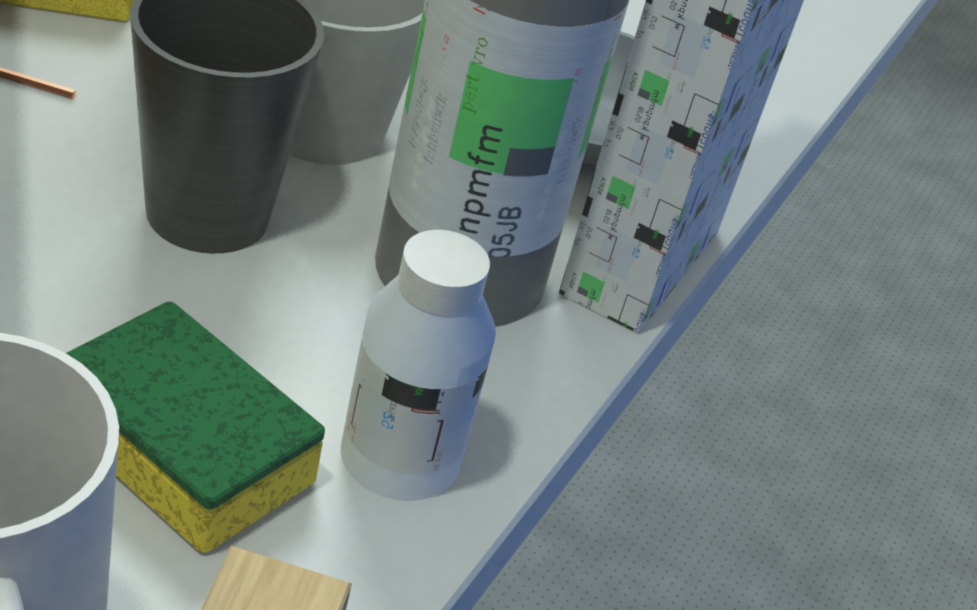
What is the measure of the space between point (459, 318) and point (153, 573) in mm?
137

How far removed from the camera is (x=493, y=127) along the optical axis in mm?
617

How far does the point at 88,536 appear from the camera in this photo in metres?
0.45

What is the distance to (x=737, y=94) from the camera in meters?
0.65

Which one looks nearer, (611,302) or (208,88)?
(208,88)

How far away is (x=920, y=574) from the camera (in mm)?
1697

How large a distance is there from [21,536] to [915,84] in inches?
86.95

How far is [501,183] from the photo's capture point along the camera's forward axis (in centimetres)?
63.4

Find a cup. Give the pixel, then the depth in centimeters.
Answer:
(219, 116), 63.0 centimeters

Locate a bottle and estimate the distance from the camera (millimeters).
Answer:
(420, 370), 561 millimeters

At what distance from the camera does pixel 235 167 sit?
2.140 feet

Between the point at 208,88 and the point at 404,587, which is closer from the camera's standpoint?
the point at 404,587

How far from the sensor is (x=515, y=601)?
1.56 m

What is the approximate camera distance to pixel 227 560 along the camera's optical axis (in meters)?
0.52

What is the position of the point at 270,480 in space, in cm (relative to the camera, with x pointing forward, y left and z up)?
(57.2, 7.7, -6.2)

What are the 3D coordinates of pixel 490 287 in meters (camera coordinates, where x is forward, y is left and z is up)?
(0.671, -0.001, 0.007)

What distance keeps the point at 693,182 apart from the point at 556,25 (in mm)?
101

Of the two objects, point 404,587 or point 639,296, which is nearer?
point 404,587

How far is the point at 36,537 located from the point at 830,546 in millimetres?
1372
